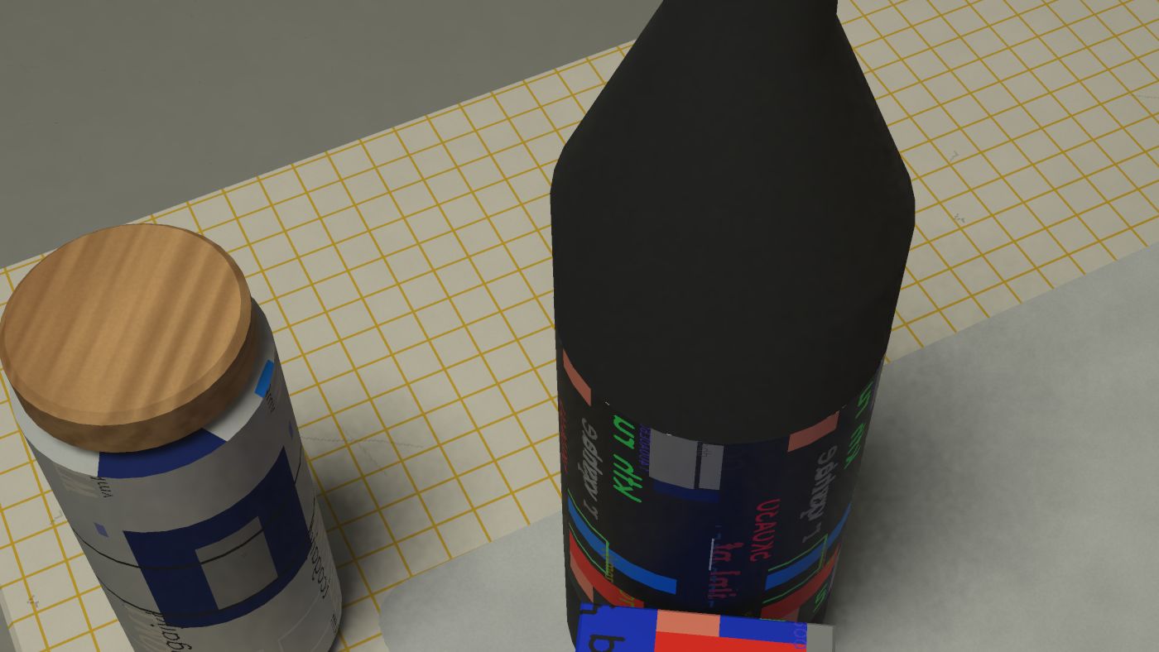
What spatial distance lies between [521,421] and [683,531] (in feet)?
0.516

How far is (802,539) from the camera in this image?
40.8cm

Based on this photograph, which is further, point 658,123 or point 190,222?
point 190,222

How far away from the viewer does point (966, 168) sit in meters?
0.605

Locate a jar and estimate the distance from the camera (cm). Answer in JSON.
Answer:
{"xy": [171, 442], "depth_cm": 38.0}

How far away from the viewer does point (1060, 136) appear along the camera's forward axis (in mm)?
614

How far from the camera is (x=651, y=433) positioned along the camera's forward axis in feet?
1.199

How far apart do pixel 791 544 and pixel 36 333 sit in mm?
181

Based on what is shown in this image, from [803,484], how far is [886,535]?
0.144 meters

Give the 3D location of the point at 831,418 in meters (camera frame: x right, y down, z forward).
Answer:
(0.054, 0.020, 0.366)

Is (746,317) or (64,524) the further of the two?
(64,524)

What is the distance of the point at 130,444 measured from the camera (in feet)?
1.224

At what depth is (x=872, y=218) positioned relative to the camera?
33.2cm

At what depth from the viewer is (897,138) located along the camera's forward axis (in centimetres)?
61.4

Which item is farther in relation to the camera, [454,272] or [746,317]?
[454,272]

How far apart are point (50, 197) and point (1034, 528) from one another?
1492 millimetres

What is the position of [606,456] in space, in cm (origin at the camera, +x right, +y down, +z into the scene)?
(0.6, 3.0, 38.6)

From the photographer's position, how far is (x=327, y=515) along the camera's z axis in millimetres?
525
